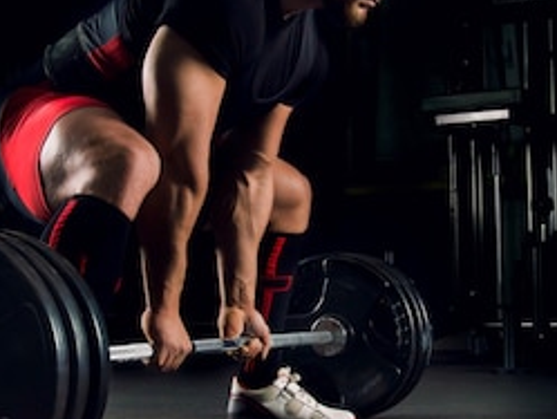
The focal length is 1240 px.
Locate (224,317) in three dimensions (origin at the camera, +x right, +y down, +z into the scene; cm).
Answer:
(-9, 19, 216)

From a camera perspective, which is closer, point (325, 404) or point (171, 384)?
point (325, 404)

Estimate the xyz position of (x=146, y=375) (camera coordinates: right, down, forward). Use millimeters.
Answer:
(-472, 592, 4468)

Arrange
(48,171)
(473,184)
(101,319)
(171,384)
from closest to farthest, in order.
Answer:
(101,319) → (48,171) → (171,384) → (473,184)

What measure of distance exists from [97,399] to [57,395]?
2.4 inches

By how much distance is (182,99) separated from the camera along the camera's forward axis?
1854mm

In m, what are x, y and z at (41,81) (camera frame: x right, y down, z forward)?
(-0.41, -0.22, 2.13)

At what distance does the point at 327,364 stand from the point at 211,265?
314 centimetres

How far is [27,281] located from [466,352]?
377 centimetres

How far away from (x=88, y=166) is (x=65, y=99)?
25 centimetres

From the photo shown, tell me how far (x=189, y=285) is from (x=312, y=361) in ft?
10.3

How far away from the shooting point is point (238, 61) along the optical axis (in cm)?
194

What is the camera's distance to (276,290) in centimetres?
254

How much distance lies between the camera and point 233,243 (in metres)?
2.28

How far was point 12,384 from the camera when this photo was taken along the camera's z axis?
1456 millimetres

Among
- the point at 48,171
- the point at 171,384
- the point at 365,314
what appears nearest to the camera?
the point at 48,171

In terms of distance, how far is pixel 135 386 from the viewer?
396 cm

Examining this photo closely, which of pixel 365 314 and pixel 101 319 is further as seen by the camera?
pixel 365 314

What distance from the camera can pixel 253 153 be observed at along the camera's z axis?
7.61 ft

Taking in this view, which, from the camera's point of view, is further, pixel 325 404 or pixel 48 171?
pixel 325 404

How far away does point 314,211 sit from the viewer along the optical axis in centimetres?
560

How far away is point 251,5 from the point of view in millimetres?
1956

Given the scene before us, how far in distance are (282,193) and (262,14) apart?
0.54m
